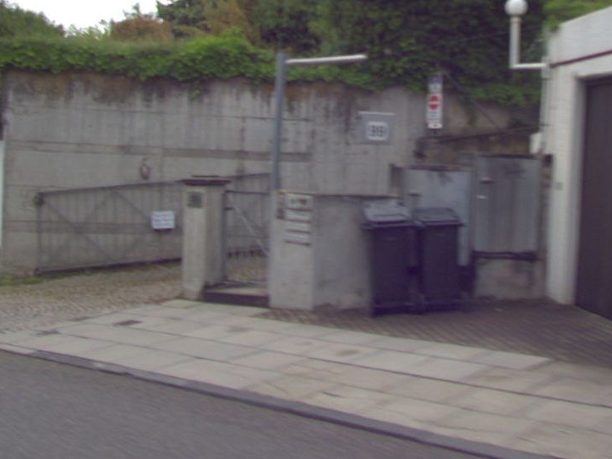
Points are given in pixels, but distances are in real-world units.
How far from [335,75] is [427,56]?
4.84 feet

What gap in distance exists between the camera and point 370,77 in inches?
503

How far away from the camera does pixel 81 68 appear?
40.3 ft

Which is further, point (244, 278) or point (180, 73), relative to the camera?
point (180, 73)

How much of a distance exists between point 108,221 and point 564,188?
22.4ft

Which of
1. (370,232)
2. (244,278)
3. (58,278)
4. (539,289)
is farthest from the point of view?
(58,278)

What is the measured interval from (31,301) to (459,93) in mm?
6931

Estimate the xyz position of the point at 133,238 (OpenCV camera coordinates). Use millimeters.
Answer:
(-2516, 121, 12526)

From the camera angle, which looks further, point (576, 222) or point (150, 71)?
point (150, 71)

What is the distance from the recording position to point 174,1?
106 feet

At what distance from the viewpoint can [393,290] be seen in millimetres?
8193

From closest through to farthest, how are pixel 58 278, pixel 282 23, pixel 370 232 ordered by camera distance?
pixel 370 232, pixel 58 278, pixel 282 23

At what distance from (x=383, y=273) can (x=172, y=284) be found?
11.6 ft

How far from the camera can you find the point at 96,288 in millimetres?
10945

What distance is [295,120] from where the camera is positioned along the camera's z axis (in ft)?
41.9

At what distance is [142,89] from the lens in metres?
12.4

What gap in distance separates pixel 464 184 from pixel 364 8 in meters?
4.95

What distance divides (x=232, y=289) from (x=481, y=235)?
9.06 feet

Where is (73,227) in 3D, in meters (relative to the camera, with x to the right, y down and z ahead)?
(-3.36, -0.03, 12.45)

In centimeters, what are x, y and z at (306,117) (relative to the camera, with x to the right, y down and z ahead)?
(2, -165, 1275)

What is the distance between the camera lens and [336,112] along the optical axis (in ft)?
42.0

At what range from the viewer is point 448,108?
13051 mm

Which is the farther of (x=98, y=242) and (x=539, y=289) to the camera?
(x=98, y=242)
